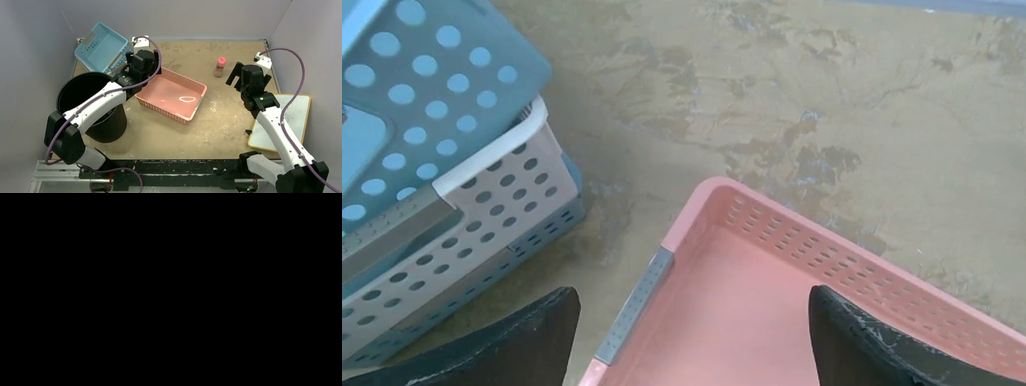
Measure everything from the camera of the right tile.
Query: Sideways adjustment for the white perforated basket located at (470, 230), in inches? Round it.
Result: left 5 inches
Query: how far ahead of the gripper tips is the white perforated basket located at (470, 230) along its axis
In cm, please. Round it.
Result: approximately 8 centimetres
